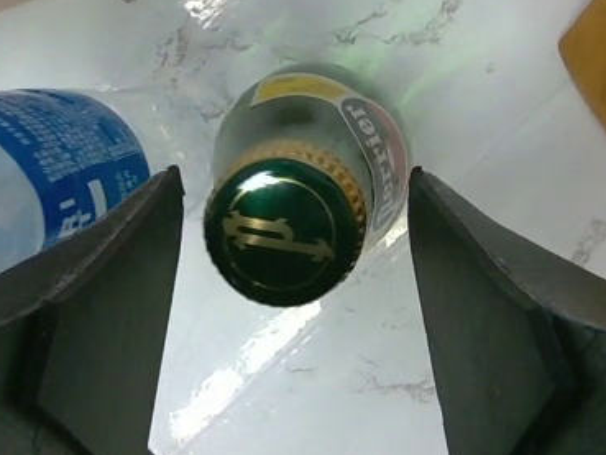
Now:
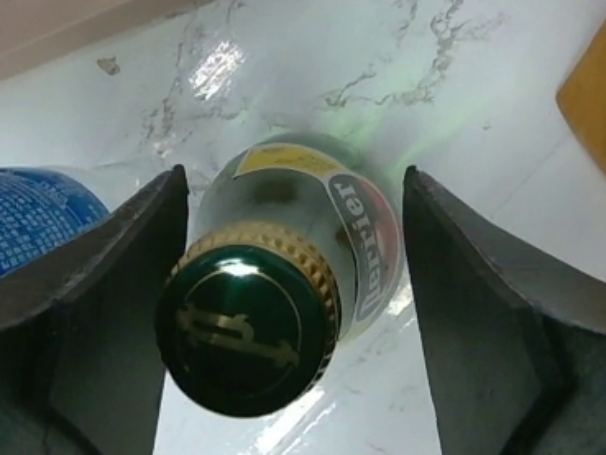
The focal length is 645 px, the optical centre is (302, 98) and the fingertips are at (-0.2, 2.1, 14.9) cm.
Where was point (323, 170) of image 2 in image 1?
[337, 95]
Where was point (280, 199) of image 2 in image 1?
[300, 122]
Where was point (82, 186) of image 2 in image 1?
[110, 109]
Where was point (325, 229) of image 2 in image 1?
[346, 145]
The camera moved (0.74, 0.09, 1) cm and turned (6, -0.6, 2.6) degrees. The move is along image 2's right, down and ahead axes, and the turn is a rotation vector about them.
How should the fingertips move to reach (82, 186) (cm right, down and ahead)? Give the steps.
Match in image 1: (110, 109)
Lens distortion: small
Corrected for the turn = (110, 109) rotated by (-6, 0.6, -2.6) degrees = (118, 185)
Disparity in x = 118 − 82 = 36 px
Pixels from centre = 118 − 302 = -184 px
Depth = (focal length × move right − pixels from centre × move ahead) ÷ disparity = (645 × 0.74 − (-184) × 1) ÷ 36 = (477.3 − (-184)) ÷ 36 = 661.3 ÷ 36 = 18.4 cm
Right of the camera = (x − centre x) × depth ÷ focal length = (82 − 302) × 18.4 ÷ 645 = -6.3 cm
Down from the camera = (y − centre y) × depth ÷ focal length = (186 − 98) × 18.4 ÷ 645 = 2.5 cm
Offset = (right, down, depth) − fingertips = (-6.3, 2.5, 18.4) − (-0.2, 2.1, 14.9) = (-6.1, 0.4, 3.5) cm
Would closing now pinch that exact spot? no
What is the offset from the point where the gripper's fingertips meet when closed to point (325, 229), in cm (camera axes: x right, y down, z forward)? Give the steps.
Match in image 1: (346, 145)
Lens distortion: small
Corrected for the turn = (346, 145) rotated by (-6, 0.6, -2.6) degrees = (357, 211)
Disparity in x = 357 − 325 = 32 px
Pixels from centre = 357 − 302 = 55 px
Depth = (focal length × move right − pixels from centre × move ahead) ÷ disparity = (645 × 0.74 − 55 × 1) ÷ 32 = (477.3 − 55) ÷ 32 = 422.3 ÷ 32 = 13.2 cm
Right of the camera = (x − centre x) × depth ÷ focal length = (325 − 302) × 13.2 ÷ 645 = 0.5 cm
Down from the camera = (y − centre y) × depth ÷ focal length = (229 − 98) × 13.2 ÷ 645 = 2.7 cm
Offset = (right, down, depth) − fingertips = (0.5, 2.7, 13.2) − (-0.2, 2.1, 14.9) = (0.7, 0.6, -1.7) cm
Would closing now pinch that exact spot? yes
